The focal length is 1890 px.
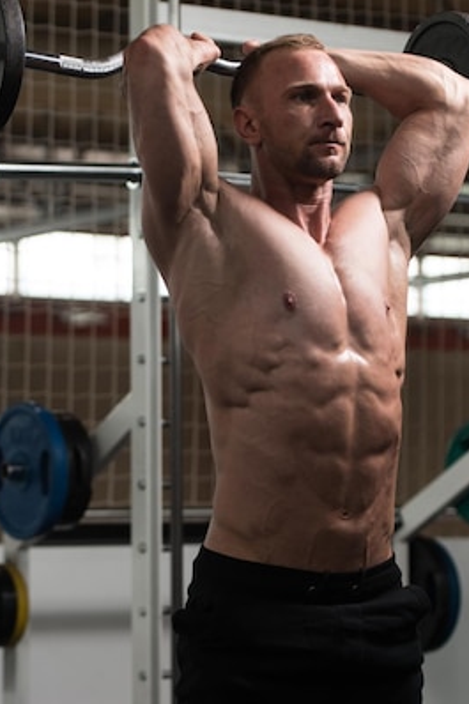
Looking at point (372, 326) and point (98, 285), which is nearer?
point (372, 326)

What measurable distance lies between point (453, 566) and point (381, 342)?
2.51 m

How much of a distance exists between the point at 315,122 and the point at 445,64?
438mm

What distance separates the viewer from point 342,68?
231 cm

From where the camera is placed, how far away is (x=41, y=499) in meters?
3.99

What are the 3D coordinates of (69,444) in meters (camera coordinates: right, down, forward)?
(-0.35, 0.20, 3.98)

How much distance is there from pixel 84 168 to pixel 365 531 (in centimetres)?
83

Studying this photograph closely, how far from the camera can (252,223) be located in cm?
212

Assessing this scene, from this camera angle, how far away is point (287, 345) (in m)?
2.07

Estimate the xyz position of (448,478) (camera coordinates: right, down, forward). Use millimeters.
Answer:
(473, 279, 4194)

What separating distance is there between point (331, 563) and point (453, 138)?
0.58m

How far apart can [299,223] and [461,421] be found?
210 inches

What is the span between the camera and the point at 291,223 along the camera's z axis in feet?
7.06

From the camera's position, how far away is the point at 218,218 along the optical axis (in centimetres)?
214

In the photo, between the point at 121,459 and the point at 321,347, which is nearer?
the point at 321,347

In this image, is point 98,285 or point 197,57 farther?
point 98,285

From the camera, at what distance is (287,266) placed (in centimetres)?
209

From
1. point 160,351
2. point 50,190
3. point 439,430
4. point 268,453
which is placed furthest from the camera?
point 439,430

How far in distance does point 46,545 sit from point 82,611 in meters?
0.29

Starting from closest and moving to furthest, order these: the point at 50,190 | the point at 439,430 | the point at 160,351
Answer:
the point at 160,351
the point at 50,190
the point at 439,430

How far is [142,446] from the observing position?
3.66m

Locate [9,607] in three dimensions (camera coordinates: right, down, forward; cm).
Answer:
(-48, 55, 405)

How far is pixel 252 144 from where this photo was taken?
86.1 inches
